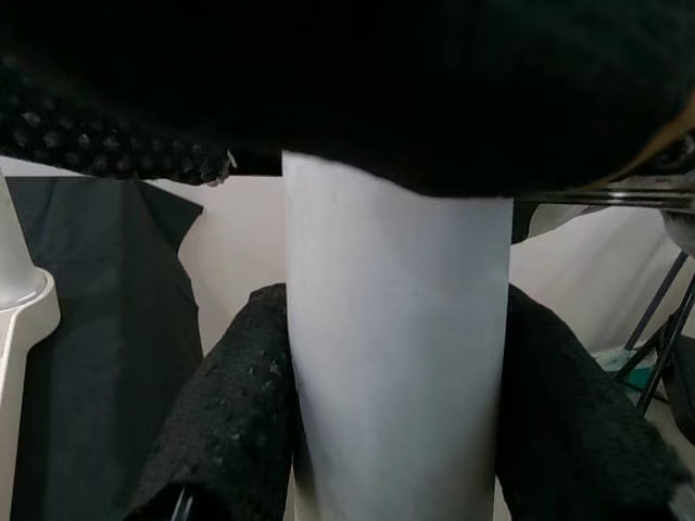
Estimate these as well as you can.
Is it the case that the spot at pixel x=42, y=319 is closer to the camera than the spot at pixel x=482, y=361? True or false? false
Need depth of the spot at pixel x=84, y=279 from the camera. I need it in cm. The camera is 39.1 centimeters from the spot at pixel x=84, y=279.
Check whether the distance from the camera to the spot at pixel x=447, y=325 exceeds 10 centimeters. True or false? false
